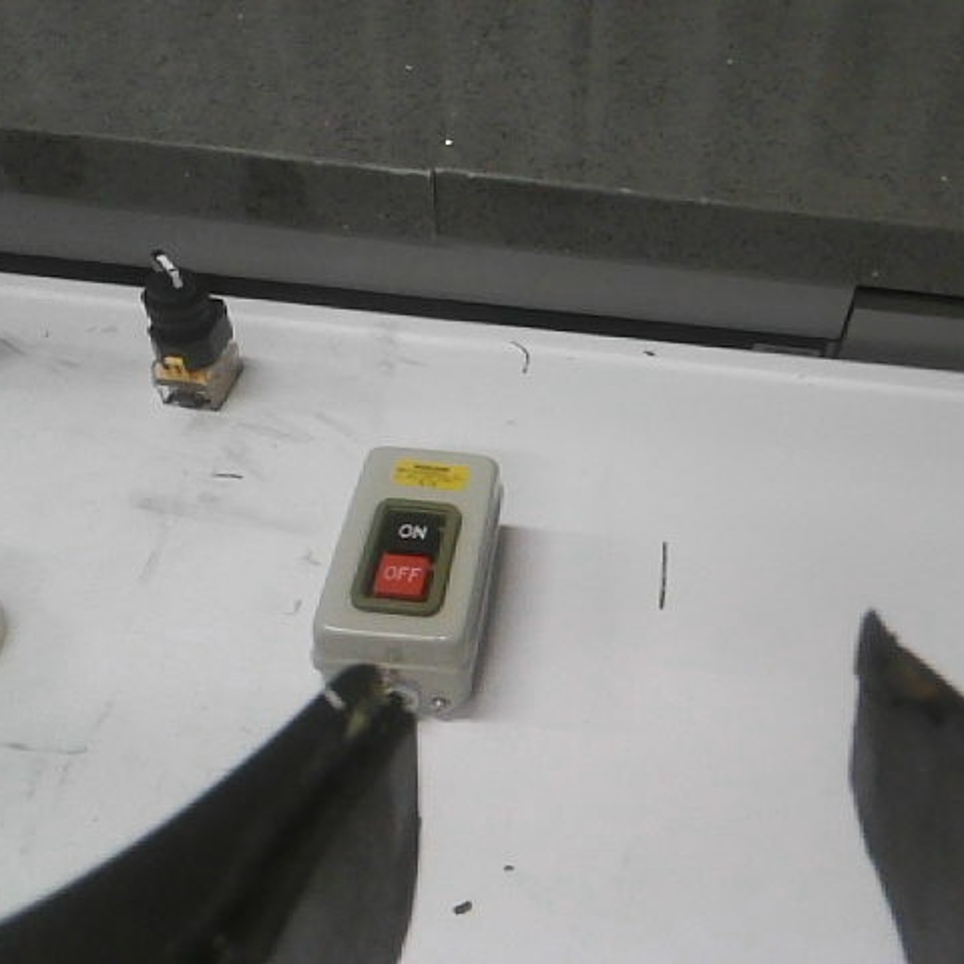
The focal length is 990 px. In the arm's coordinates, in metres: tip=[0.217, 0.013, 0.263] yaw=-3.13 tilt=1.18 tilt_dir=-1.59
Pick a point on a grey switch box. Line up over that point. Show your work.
Grey switch box: pixel (410, 579)
Where the gripper would land: below the picture
Offset right in the picture ≈ -0.069 m
Offset up in the picture ≈ 0.172 m
Picture right, in the arm's axes = (cos(yaw), sin(yaw)) = (cos(-3.13), sin(-3.13)) = (-1.000, -0.012)
Picture up, in the arm's axes = (-sin(yaw), cos(yaw)) = (0.012, -1.000)
Move = offset right * picture right + offset up * picture up = -0.069 * (-1.000, -0.012) + 0.172 * (0.012, -1.000) = (0.071, -0.171) m
Target = tip + move = (0.217, 0.013) + (0.071, -0.171) = (0.288, -0.158) m
Length of the move = sqrt(0.071^2 + (-0.171)^2) = 0.185 m
Lined up to begin with (within 0.02 m)? 0.185 >= 0.02, so no
